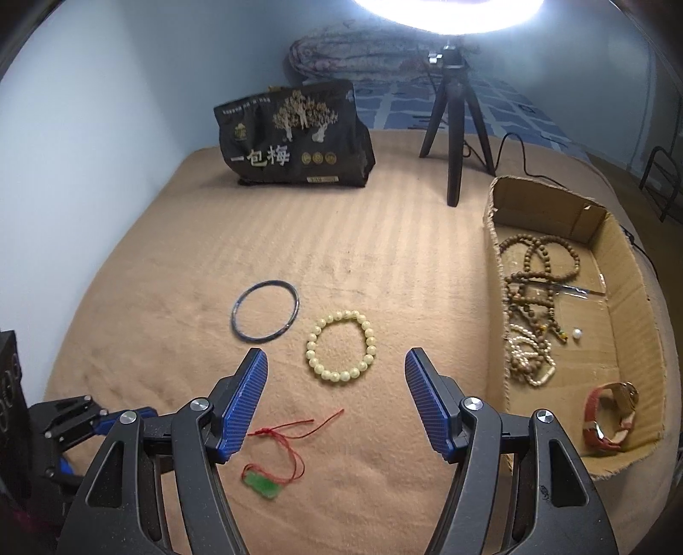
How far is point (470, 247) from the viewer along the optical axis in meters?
0.246

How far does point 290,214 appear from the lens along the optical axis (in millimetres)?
328

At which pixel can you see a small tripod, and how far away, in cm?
(455,124), 24.6 cm

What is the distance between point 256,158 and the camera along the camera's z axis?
1.162 ft

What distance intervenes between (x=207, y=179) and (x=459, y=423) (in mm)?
555

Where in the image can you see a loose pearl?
(577,334)

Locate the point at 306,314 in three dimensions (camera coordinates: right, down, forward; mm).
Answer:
(-26, 28, 234)

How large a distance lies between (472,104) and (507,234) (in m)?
0.176

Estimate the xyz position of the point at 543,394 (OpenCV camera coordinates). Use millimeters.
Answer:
(159, 86, 142)

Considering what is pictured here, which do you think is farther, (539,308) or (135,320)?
(135,320)

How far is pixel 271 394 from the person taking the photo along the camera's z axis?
0.637ft

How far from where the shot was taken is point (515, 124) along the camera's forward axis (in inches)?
18.39

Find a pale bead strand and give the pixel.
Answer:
(527,354)

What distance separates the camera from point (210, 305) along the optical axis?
10.30 inches

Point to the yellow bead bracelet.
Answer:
(340, 347)

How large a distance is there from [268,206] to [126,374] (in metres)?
0.295

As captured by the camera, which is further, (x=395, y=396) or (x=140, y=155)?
(x=140, y=155)

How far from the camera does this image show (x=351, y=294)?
0.238m

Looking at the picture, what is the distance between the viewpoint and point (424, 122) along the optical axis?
1.607 ft

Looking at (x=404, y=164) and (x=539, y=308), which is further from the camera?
(x=404, y=164)

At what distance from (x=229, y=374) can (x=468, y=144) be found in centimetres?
49.5

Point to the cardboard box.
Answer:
(615,239)

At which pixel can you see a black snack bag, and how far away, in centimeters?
(295,137), 31.7 centimeters
